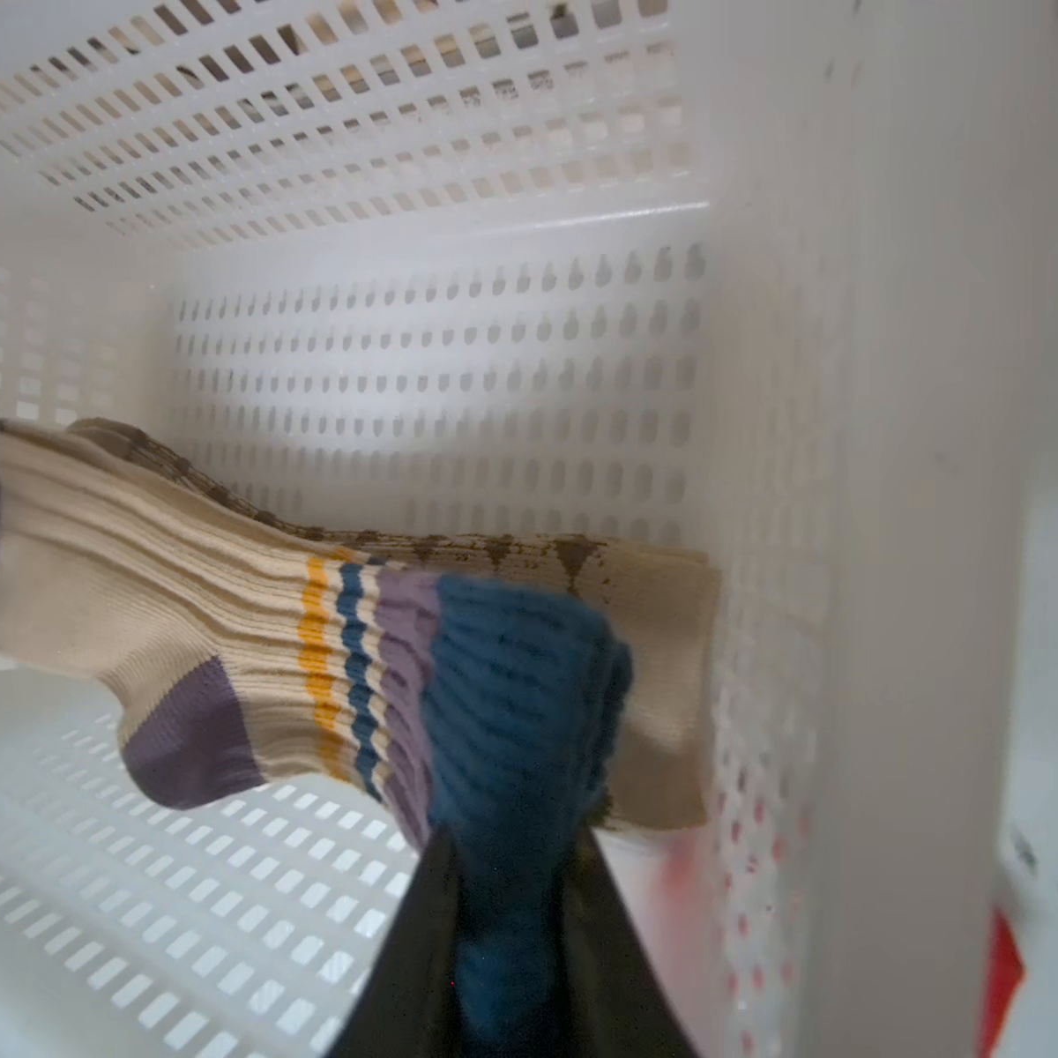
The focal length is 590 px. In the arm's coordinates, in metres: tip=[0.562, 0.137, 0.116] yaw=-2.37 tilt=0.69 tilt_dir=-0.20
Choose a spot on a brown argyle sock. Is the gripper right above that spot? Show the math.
Brown argyle sock: pixel (464, 541)
Where the gripper would land: (625, 729)
Offset right in the image ~ -0.051 m
Offset up in the image ~ 0.054 m
Image right, in the arm's axes = (cos(yaw), sin(yaw)) = (cos(-2.37), sin(-2.37)) = (-0.717, -0.697)
Image up, in the arm's axes = (-sin(yaw), cos(yaw)) = (0.697, -0.717)
Move = offset right * image right + offset up * image up = -0.051 * (-0.717, -0.697) + 0.054 * (0.697, -0.717) = (0.074, -0.003) m
Goal = tip + move = (0.562, 0.137) + (0.074, -0.003) = (0.636, 0.134) m
Length of the move = sqrt(0.074**2 + (-0.003)**2) = 0.074 m
Lined up (within 0.02 m)? 0.074 >= 0.02, so no
